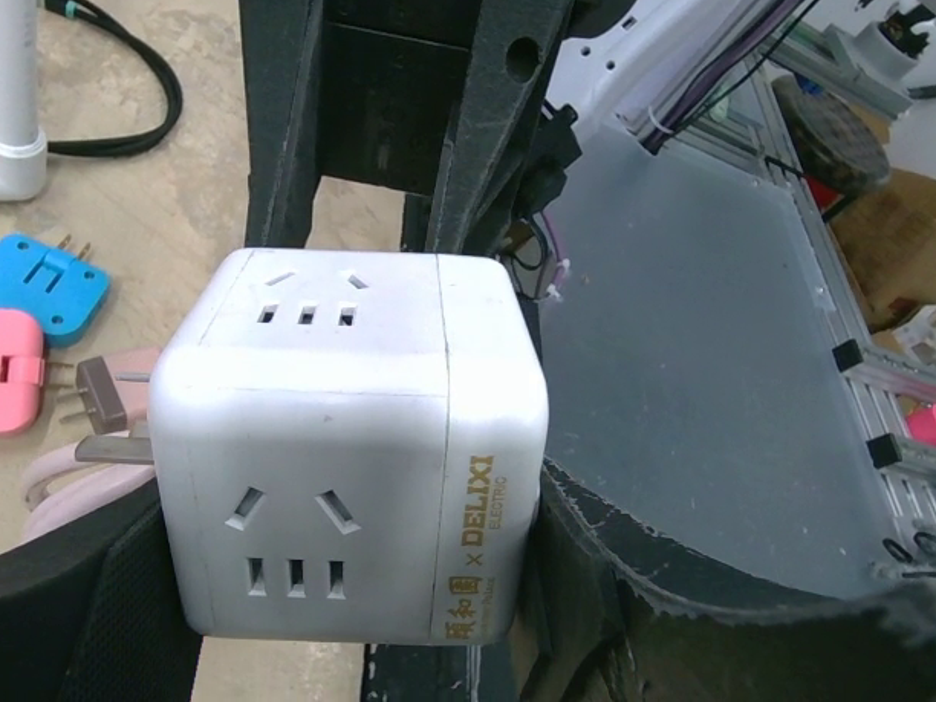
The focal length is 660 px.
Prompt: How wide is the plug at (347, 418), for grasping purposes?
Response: 5.6 cm

